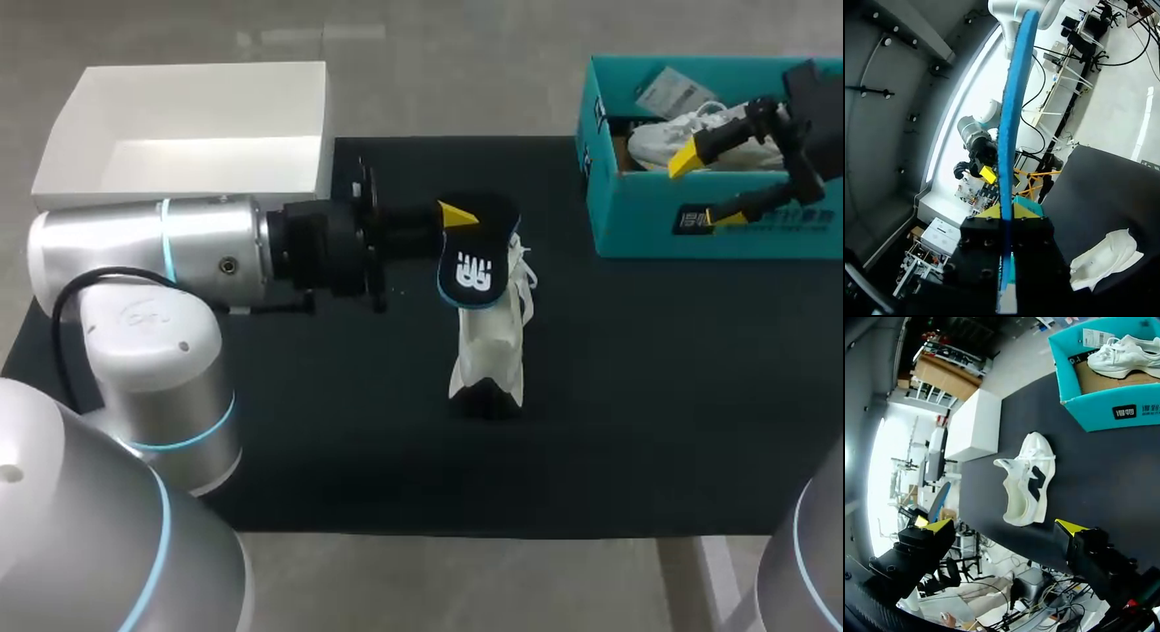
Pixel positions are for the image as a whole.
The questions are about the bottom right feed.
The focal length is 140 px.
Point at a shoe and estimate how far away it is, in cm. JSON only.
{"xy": [1027, 486], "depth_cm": 36.2}
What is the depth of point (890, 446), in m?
3.26
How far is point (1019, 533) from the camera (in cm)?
46.6
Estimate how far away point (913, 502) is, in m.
3.52
